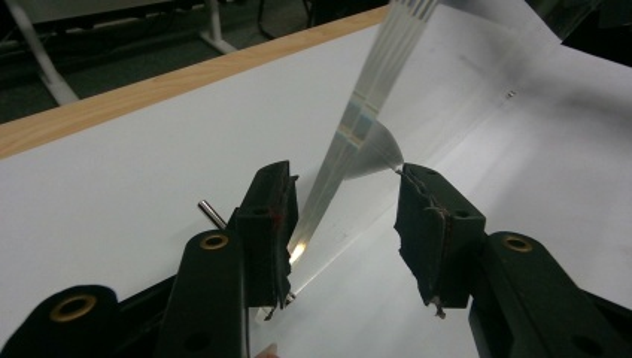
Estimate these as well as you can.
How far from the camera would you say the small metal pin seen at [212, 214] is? 201 mm
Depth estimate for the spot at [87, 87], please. 1398 mm
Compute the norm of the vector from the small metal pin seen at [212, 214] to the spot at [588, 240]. 252 mm
